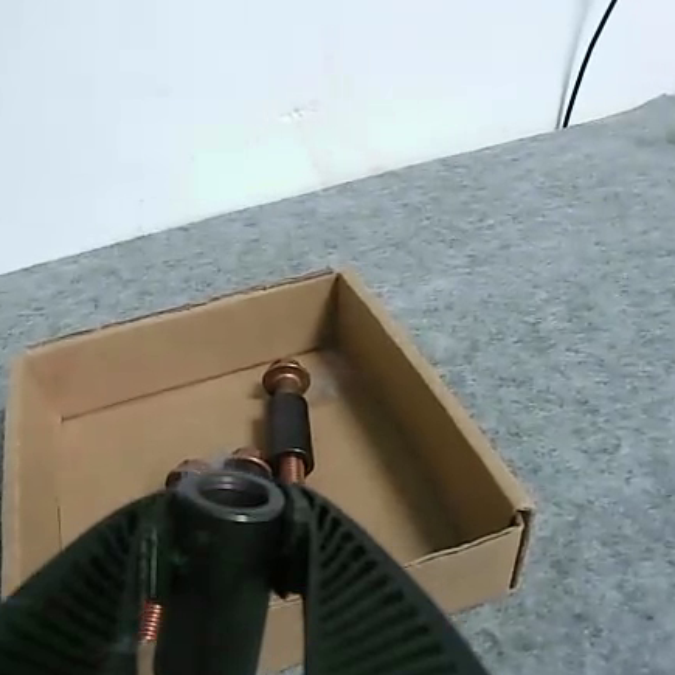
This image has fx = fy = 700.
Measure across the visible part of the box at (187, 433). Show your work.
Real size ~ 16.7 cm
Edges: (7, 427), (489, 444)
Size in pixels = sqrt((489 - 7)**2 + (444 - 427)**2) = 482 px
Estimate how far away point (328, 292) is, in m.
0.32
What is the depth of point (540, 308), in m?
0.34
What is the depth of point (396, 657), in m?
0.08
